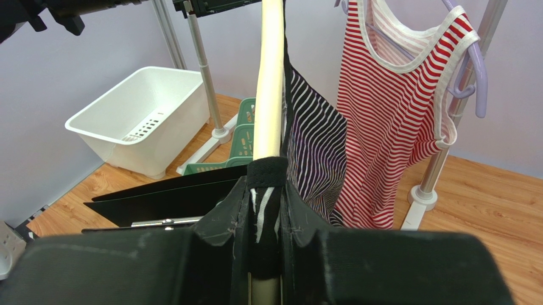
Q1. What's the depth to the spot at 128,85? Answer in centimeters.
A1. 88.8 cm

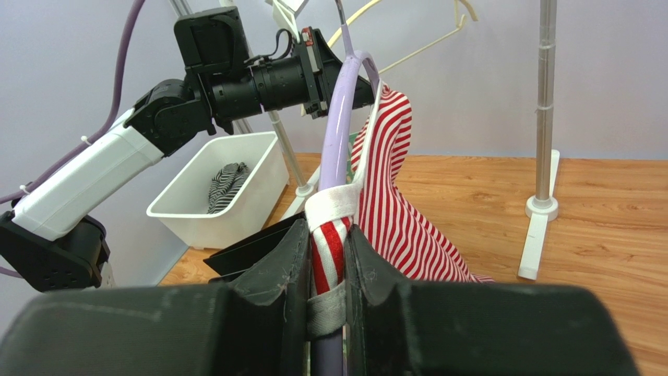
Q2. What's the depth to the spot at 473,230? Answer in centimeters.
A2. 72.9 cm

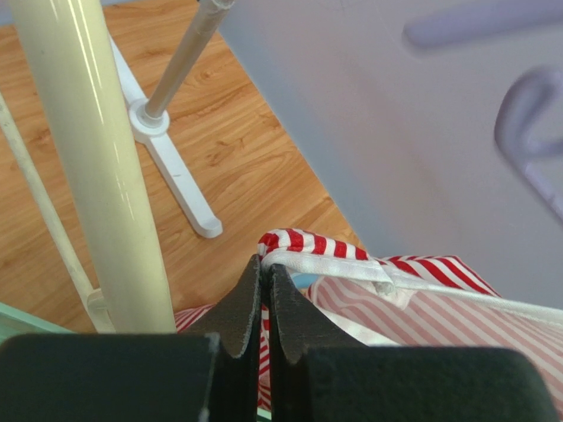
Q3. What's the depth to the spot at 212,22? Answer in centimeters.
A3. 35.9 cm

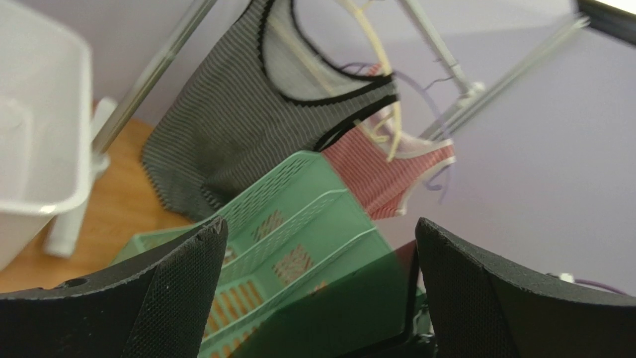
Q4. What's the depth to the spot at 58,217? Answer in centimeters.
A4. 43.9 cm

